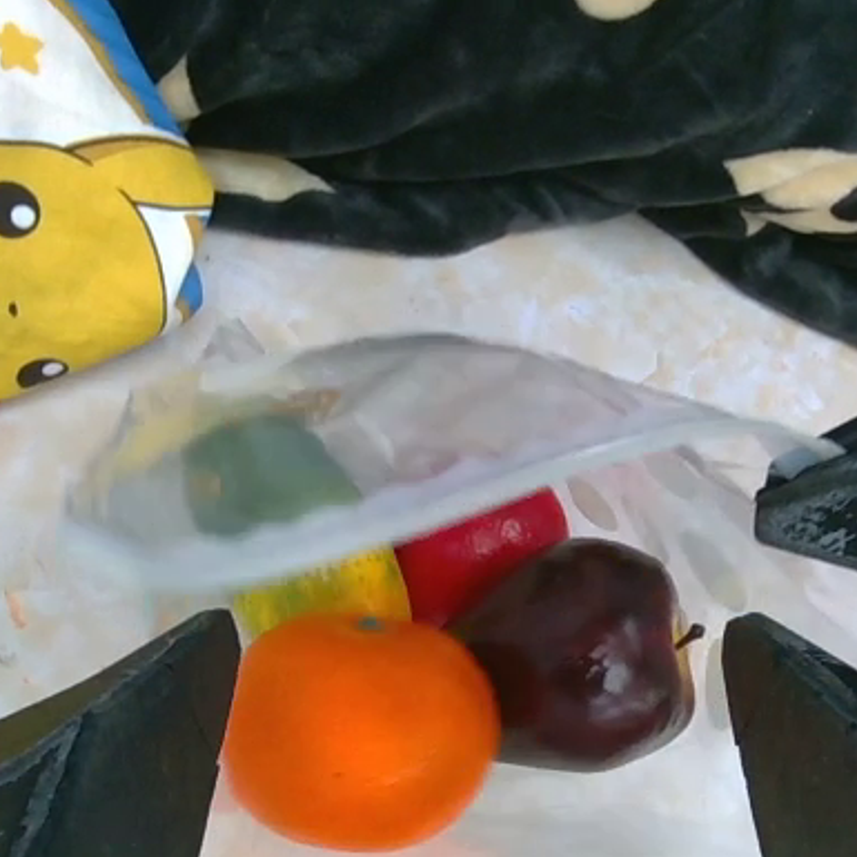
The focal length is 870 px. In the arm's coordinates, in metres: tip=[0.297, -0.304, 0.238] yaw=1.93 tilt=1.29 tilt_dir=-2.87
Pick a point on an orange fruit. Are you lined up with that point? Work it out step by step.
Orange fruit: pixel (363, 722)
Going straight down, the gripper lands at: (390, 718)
Offset right in the picture: about -0.007 m
Offset up in the picture: about -0.001 m
Picture right, in the arm's axes = (cos(yaw), sin(yaw)) = (cos(1.93), sin(1.93)) = (-0.352, 0.936)
Picture up, in the arm's axes = (-sin(yaw), cos(yaw)) = (-0.936, -0.352)
Move = offset right * picture right + offset up * picture up = -0.007 * (-0.352, 0.936) + (-0.001) * (-0.936, -0.352) = (0.003, -0.006) m
New position = tip + move = (0.297, -0.304) + (0.003, -0.006) = (0.300, -0.310) m
Distance to move = sqrt(0.003^2 + (-0.006)^2) = 0.007 m
Lined up (within 0.02 m)? 0.007 < 0.02, so yes
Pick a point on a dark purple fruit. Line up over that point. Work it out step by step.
Dark purple fruit: pixel (577, 644)
Going straight down, the gripper lands at: (390, 718)
Offset right in the picture: about 0.053 m
Offset up in the picture: about 0.025 m
Picture right, in the arm's axes = (cos(yaw), sin(yaw)) = (cos(1.93), sin(1.93)) = (-0.352, 0.936)
Picture up, in the arm's axes = (-sin(yaw), cos(yaw)) = (-0.936, -0.352)
Move = offset right * picture right + offset up * picture up = 0.053 * (-0.352, 0.936) + 0.025 * (-0.936, -0.352) = (-0.042, 0.041) m
New position = tip + move = (0.297, -0.304) + (-0.042, 0.041) = (0.255, -0.263) m
Distance to move = sqrt((-0.042)^2 + 0.041^2) = 0.059 m
Lined up to begin with (within 0.02 m)? 0.059 >= 0.02, so no
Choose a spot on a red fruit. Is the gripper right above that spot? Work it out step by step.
Red fruit: pixel (452, 566)
Going straight down, the gripper lands at: (390, 718)
Offset right in the picture: about 0.029 m
Offset up in the picture: about 0.062 m
Picture right, in the arm's axes = (cos(yaw), sin(yaw)) = (cos(1.93), sin(1.93)) = (-0.352, 0.936)
Picture up, in the arm's axes = (-sin(yaw), cos(yaw)) = (-0.936, -0.352)
Move = offset right * picture right + offset up * picture up = 0.029 * (-0.352, 0.936) + 0.062 * (-0.936, -0.352) = (-0.068, 0.005) m
New position = tip + move = (0.297, -0.304) + (-0.068, 0.005) = (0.229, -0.299) m
Distance to move = sqrt((-0.068)^2 + 0.005^2) = 0.068 m
Lined up (within 0.02 m)? 0.068 >= 0.02, so no
